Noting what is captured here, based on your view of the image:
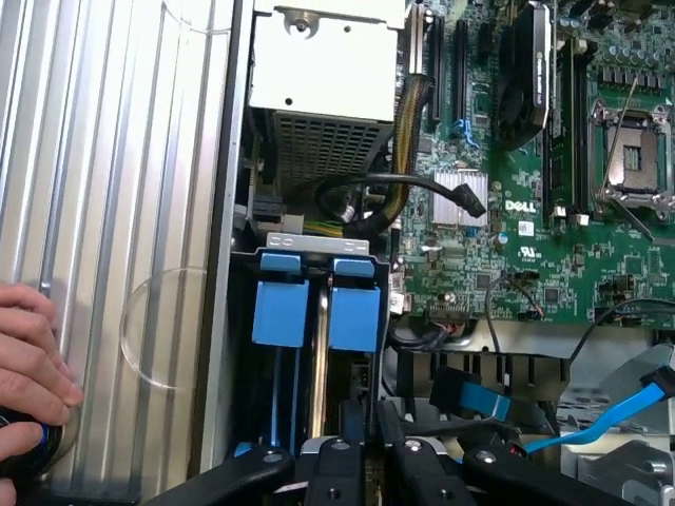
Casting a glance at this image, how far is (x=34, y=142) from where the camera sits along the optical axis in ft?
1.076

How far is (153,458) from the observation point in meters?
0.312

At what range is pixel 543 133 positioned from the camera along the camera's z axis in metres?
0.348

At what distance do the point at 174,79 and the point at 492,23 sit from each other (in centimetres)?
27.3

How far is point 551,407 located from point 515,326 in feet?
0.347

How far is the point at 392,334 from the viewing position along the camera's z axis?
0.313m

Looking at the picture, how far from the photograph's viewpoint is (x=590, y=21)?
0.360 meters

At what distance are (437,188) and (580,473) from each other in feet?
0.604

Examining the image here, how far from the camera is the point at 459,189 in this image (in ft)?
0.891

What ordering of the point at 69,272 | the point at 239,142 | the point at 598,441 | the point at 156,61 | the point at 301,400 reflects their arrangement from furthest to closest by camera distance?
the point at 156,61, the point at 69,272, the point at 598,441, the point at 301,400, the point at 239,142

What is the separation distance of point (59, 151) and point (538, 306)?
40.4 cm

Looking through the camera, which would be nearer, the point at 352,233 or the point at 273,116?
the point at 273,116

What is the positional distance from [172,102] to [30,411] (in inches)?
9.78

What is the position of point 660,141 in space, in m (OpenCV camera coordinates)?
(0.283, -0.102, 0.358)

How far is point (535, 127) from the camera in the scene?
0.277m

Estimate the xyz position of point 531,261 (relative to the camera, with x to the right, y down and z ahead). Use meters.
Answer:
(0.157, 0.003, 0.334)

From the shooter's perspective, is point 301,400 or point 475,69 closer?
point 301,400

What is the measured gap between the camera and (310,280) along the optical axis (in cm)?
18.6

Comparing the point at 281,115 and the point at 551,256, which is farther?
the point at 551,256

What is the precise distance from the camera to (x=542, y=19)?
27.9 cm

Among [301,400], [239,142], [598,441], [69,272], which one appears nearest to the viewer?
[239,142]

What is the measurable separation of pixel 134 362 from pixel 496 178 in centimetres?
32.2

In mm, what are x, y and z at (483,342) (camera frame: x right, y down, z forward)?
(120, 69, 337)
